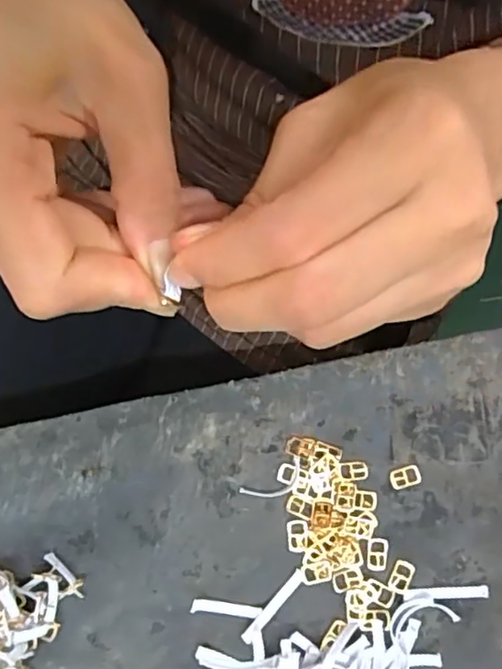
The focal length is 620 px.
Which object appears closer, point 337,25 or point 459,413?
point 337,25

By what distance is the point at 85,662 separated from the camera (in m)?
0.338

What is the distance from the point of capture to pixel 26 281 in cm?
15.8

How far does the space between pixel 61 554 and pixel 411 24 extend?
333 mm

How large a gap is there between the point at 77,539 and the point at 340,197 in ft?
0.941

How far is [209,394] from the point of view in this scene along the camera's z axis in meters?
0.389

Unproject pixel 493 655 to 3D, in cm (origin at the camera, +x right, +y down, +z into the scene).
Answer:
(14.0, 18.5, 33.6)

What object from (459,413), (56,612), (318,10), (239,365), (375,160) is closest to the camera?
(375,160)

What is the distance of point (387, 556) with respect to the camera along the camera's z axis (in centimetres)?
35.5

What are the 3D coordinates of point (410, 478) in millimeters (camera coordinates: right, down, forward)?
(97, 88, 369)

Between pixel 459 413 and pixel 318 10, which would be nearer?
pixel 318 10

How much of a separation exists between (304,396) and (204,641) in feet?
0.515

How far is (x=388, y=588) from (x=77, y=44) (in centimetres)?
31.1

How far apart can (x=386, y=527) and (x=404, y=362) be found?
0.345 ft

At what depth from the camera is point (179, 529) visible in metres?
0.362

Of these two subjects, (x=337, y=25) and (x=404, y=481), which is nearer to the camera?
(x=337, y=25)

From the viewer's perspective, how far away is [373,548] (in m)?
0.355

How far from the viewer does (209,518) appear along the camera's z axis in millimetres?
364

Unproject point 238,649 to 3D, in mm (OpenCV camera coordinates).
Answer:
(-8, 181, 339)

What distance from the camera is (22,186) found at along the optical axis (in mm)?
156

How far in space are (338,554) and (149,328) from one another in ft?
0.767

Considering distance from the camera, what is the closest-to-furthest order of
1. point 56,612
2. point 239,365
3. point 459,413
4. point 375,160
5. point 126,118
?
point 375,160 → point 126,118 → point 56,612 → point 459,413 → point 239,365

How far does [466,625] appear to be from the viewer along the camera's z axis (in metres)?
0.342
